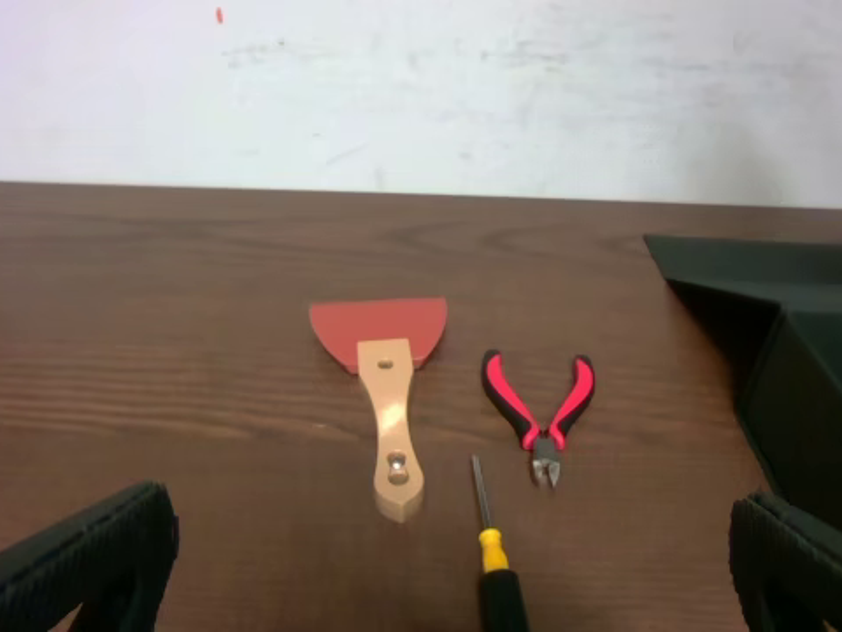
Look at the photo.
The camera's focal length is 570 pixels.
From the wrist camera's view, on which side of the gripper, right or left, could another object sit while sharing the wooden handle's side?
Left
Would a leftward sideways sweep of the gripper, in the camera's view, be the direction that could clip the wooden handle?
Yes
